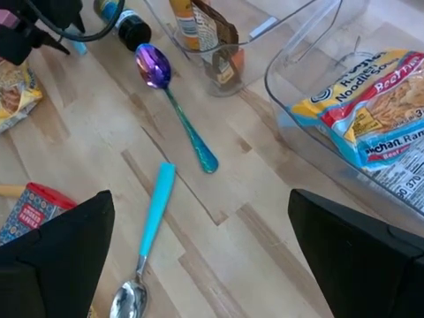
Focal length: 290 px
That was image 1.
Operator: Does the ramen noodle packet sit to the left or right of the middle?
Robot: right
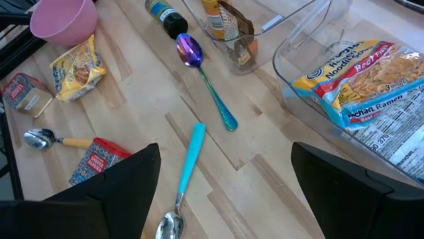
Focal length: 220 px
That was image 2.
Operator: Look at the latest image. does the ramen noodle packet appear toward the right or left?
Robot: right
